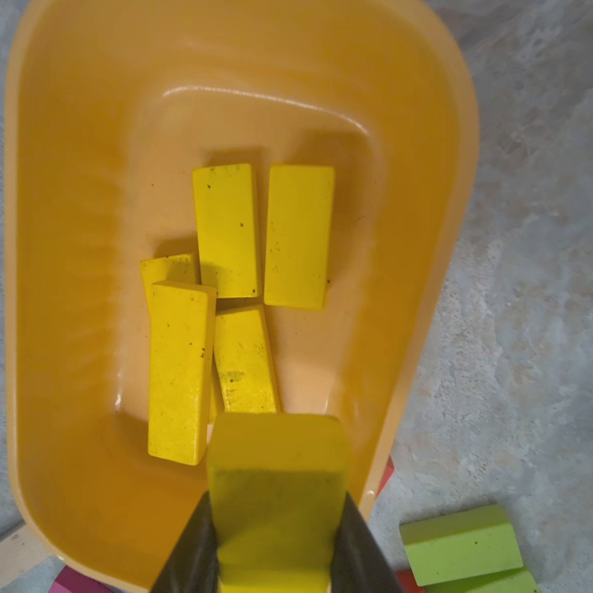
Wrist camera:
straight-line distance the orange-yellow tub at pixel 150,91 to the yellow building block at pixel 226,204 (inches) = 2.5
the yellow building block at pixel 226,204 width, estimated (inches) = 1.2
